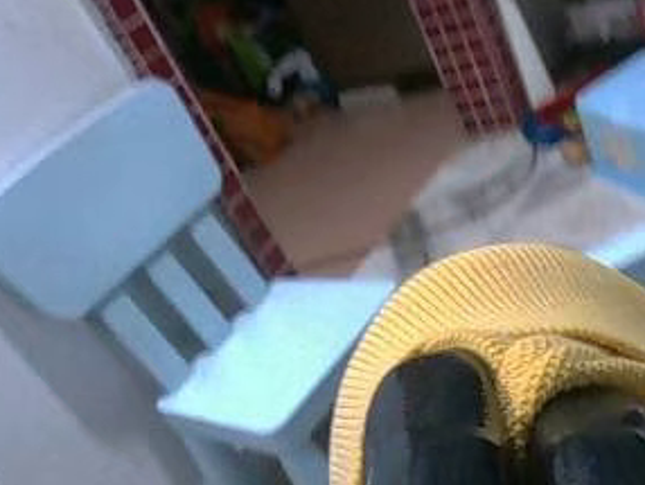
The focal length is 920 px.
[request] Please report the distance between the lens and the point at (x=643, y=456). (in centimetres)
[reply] 6.9 cm
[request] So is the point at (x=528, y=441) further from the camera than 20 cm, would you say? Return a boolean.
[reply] false
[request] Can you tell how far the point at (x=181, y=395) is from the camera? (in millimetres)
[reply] 1216 mm
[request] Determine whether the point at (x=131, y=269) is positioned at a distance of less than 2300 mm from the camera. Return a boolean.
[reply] true
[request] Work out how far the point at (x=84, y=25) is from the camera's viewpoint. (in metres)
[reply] 1.261 m
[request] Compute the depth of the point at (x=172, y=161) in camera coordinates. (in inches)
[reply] 49.7 in
